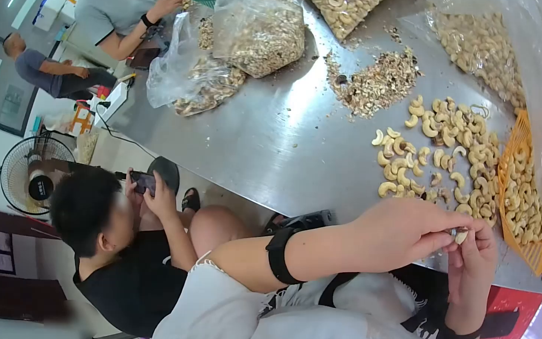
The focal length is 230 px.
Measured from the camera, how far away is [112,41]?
23.47 inches

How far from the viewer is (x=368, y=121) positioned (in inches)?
12.97

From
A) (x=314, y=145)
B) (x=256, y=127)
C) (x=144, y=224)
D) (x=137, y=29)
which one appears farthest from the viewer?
(x=144, y=224)

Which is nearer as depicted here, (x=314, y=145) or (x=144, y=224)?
(x=314, y=145)

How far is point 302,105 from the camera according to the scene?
1.231 feet

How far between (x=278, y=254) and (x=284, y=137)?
203 millimetres

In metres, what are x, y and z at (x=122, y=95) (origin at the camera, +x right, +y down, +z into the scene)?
(-0.483, -0.232, 0.604)

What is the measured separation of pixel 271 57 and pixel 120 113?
2.026ft

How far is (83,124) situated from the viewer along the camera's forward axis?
6.623 feet

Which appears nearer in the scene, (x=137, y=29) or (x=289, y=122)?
(x=289, y=122)

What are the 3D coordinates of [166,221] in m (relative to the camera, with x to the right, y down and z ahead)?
(-0.307, 0.156, 0.617)

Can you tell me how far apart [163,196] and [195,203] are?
0.686 metres

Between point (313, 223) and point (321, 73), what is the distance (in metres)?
0.259

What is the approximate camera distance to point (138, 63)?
72.7 cm

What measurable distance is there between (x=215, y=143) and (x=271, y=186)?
0.485 feet

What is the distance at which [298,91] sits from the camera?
0.384 meters

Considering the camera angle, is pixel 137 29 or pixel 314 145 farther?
pixel 137 29

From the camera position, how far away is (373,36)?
1.136 feet

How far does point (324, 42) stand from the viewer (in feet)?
1.267

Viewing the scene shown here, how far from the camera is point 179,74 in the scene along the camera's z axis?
1.163 feet

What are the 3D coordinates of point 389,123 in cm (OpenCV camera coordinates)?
(18.2, -6.9, 31.4)

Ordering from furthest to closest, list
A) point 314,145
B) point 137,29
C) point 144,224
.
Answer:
point 144,224 → point 137,29 → point 314,145

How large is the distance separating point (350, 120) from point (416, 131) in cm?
11.0
